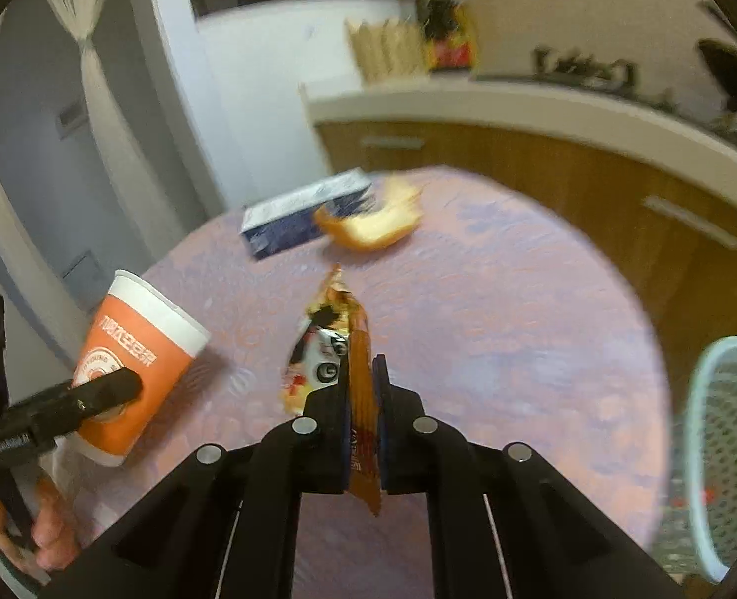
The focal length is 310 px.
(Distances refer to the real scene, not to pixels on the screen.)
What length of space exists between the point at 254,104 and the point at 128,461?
0.60 m

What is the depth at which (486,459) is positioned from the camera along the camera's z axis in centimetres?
7.2

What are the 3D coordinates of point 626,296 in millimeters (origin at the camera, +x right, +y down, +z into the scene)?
(193, -1, 167)

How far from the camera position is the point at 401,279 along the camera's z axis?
23.1cm

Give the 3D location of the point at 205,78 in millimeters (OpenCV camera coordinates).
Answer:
(-291, -394, 381)

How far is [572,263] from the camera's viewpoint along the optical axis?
0.20 metres

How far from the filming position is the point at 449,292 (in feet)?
0.69

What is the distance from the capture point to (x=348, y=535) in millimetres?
113

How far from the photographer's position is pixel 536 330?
17.0 cm

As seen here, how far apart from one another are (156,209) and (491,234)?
85.3cm

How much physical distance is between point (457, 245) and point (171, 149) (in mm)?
824

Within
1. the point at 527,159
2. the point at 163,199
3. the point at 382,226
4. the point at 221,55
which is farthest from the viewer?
the point at 163,199

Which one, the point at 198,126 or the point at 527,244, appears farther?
the point at 198,126

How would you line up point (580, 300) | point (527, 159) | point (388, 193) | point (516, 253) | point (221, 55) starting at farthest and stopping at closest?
point (221, 55) → point (527, 159) → point (388, 193) → point (516, 253) → point (580, 300)

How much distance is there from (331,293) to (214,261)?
24.6cm

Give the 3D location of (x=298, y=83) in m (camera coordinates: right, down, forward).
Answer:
(-0.145, -0.449, 0.509)

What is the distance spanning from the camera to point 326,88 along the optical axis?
1.780 ft

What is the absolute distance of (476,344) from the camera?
175 millimetres

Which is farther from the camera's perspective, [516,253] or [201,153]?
[201,153]

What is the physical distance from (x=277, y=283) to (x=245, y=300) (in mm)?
33

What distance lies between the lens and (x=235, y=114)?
1.507 feet

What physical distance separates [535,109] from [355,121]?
0.34 meters

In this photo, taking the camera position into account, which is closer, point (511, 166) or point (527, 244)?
point (527, 244)
